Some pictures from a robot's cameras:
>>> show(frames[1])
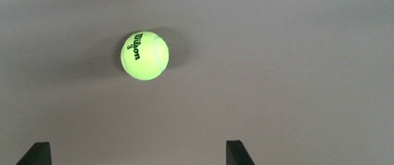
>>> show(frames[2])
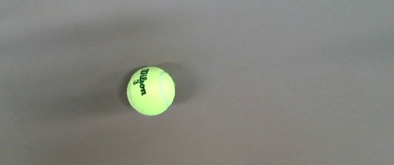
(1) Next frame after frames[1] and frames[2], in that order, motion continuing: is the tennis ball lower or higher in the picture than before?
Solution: lower
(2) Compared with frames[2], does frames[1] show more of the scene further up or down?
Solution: down
